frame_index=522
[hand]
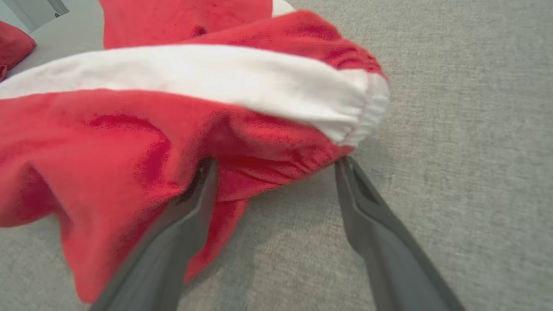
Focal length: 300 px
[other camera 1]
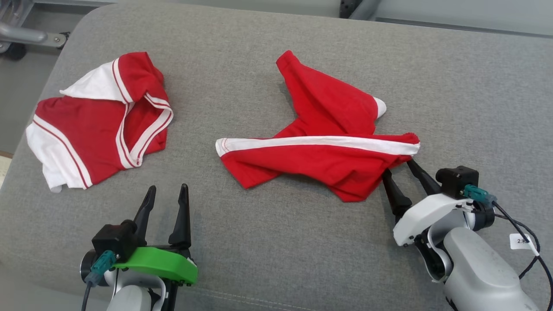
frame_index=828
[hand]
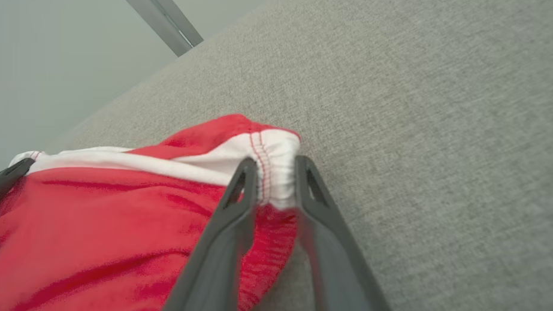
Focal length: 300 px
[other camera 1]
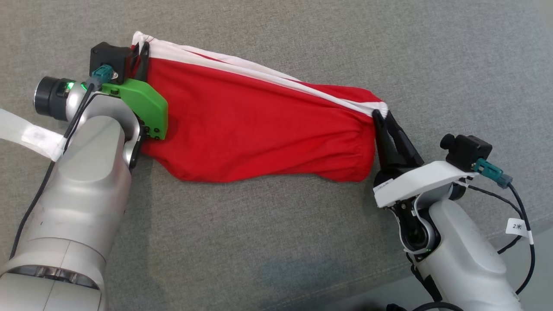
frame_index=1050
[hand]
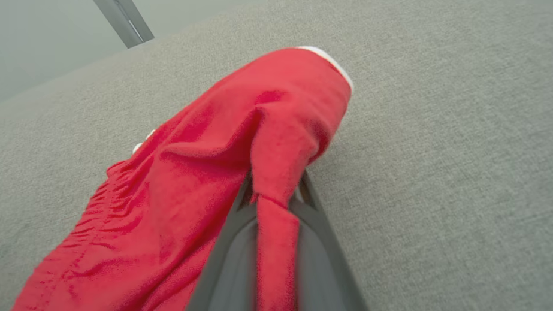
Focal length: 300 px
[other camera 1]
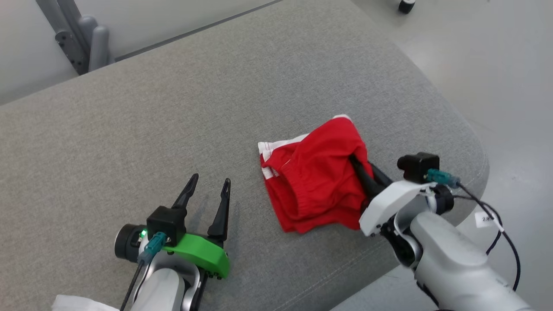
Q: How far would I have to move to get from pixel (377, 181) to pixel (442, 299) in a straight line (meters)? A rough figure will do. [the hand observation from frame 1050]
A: 0.06
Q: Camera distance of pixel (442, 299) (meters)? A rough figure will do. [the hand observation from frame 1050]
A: 0.13
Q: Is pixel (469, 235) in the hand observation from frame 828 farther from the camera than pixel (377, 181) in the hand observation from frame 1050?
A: no
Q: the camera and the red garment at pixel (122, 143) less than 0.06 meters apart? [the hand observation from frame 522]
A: no
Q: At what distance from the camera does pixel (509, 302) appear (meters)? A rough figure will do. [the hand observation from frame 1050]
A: 0.12
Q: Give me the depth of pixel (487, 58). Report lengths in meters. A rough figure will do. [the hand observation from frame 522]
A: 0.14
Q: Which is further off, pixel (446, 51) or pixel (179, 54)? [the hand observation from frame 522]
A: pixel (446, 51)
